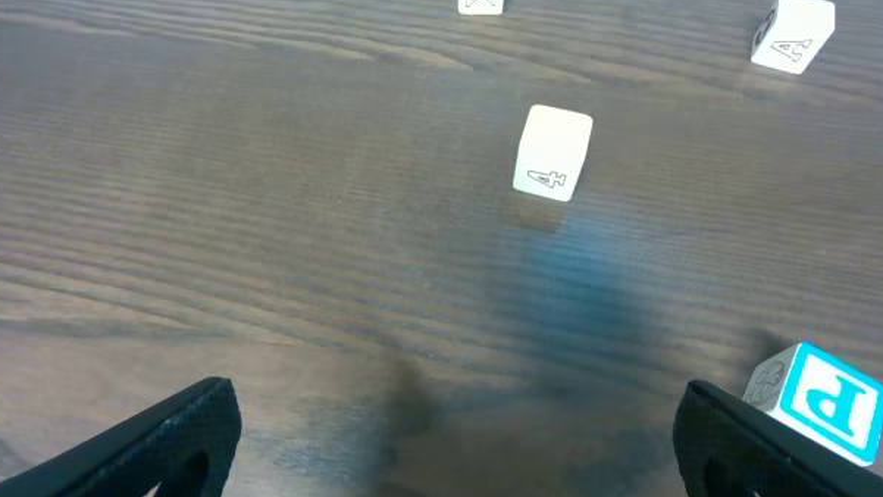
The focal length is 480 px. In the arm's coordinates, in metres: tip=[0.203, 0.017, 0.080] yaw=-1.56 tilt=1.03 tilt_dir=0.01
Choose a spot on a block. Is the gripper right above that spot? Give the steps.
Block: at (826, 399)
Going straight down, the gripper lands at: (447, 467)
Error right in the image: about 0.124 m
Error up in the image: about 0.017 m
Image right, in the arm's axes = (cos(yaw), sin(yaw)) = (cos(-1.56), sin(-1.56)) = (0.011, -1.000)
Image up, in the arm's axes = (-sin(yaw), cos(yaw)) = (1.000, 0.011)
Move = error right * image right + error up * image up = 0.124 * (0.011, -1.000) + 0.017 * (1.000, 0.011) = (0.018, -0.124) m
Goal = tip + move = (0.203, 0.017) + (0.018, -0.124) = (0.221, -0.107) m
Distance to move = sqrt(0.018^2 + (-0.124)^2) = 0.125 m
Lined up (within 0.02 m)? 0.125 >= 0.02, so no
